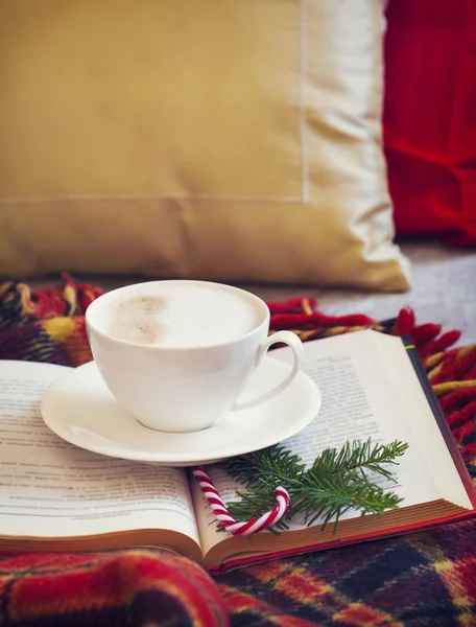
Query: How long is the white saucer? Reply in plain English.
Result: Approximately 0.150 m.
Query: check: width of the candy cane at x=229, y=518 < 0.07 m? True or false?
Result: True.
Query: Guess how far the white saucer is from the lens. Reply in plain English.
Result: Around 0.615 m.
